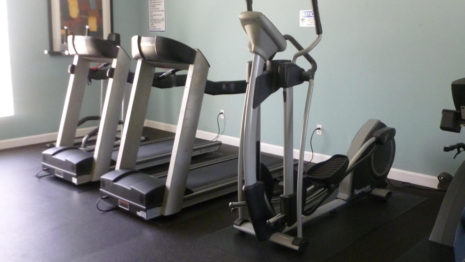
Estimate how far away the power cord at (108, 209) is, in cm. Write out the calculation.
Opposite edges: (101, 196), (113, 210)
Real size ≈ 15.2 cm
Size in pixels = sqrt((113 - 101)^2 + (210 - 196)^2) = 18 px
Focal length ≈ 460 px
Depth = focal length * real size / size in pixels = 460 * 15.2 / 18 = 388.4 cm
